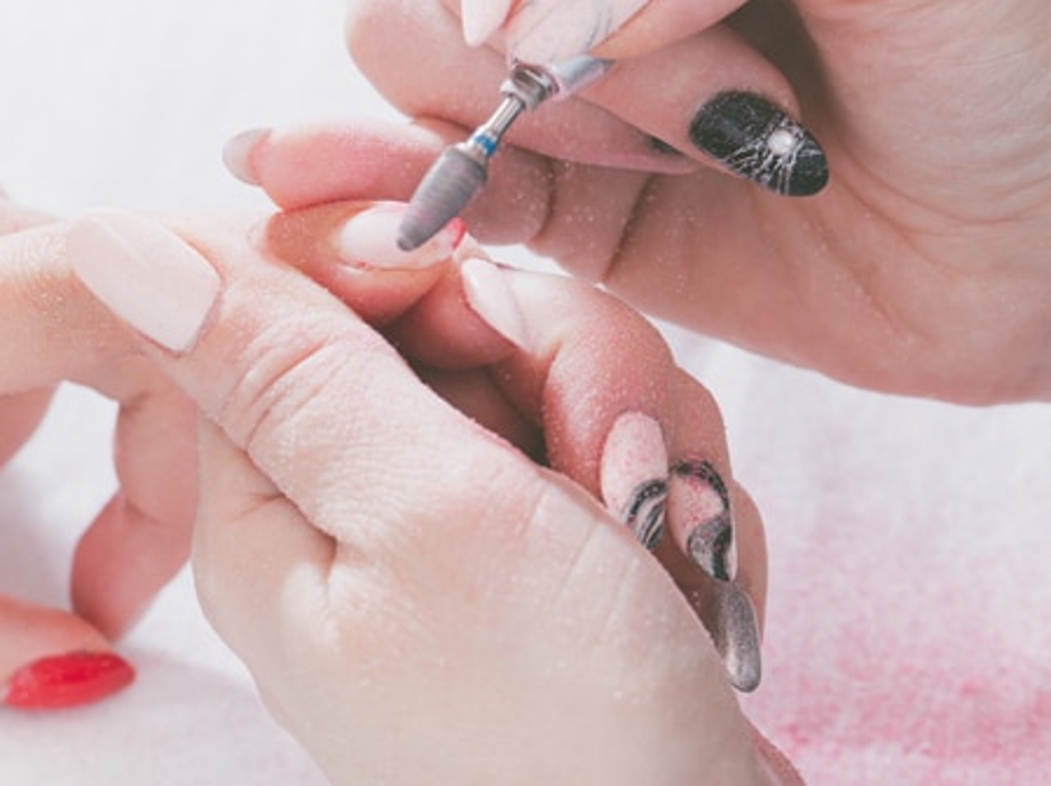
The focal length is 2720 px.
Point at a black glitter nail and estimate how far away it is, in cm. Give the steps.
Position in the image: (759, 143)
Edges: (698, 108), (825, 181)
Apparent size = sqrt((825 - 698)**2 + (181 - 108)**2) = 146 px
Physical size ~ 1.9 cm
Distance = focal length * physical size / apparent size = 2720 * 1.9 / 146 = 35.4 cm
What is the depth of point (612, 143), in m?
0.387
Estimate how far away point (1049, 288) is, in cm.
40.1
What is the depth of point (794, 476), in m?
0.440
